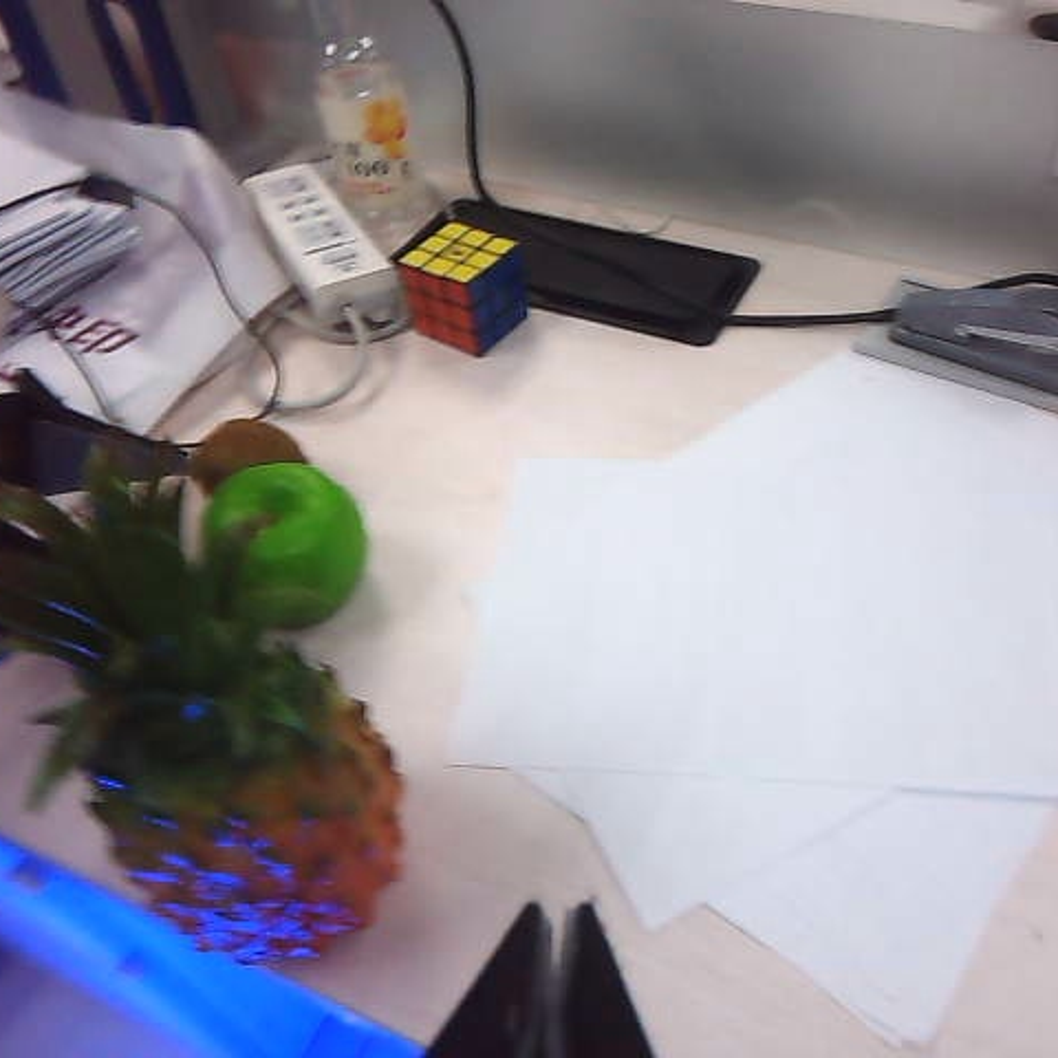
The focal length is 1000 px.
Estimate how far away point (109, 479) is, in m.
0.298
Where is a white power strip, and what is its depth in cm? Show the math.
Pixel: (331, 258)
Edge pixels: (288, 269), (359, 225)
Size in the image = sqrt((359 - 288)^2 + (269 - 225)^2) = 84 px
Actual size: about 6.2 cm
Depth = focal length * actual size / size in the image = 1000 * 6.2 / 84 = 73.8 cm
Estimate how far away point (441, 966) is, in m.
0.408
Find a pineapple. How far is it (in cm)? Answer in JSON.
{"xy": [243, 781], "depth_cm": 33.3}
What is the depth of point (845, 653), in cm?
50.4
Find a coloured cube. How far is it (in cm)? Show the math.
Pixel: (463, 276)
Edge pixels: (453, 222), (475, 353)
Size in the image = sqrt((475 - 453)^2 + (353 - 222)^2) = 133 px
Actual size: about 9.1 cm
Depth = focal length * actual size / size in the image = 1000 * 9.1 / 133 = 68.4 cm
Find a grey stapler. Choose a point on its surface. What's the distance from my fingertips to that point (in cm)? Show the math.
Where the fingertips would meet: at (556, 915), depth: about 9.6 cm
Grey stapler: at (1017, 336), depth: about 62.6 cm
Forward = object depth - fingertip depth = 62.6 - 9.6 = 53.0 cm
Right of the fingertips: about 23.8 cm
Down from the fingertips: about -15.5 cm
Total distance = sqrt(forward^2 + right^2 + down^2) = sqrt(53.0^2 + 23.8^2 + (-15.5)^2) = 60.1 cm
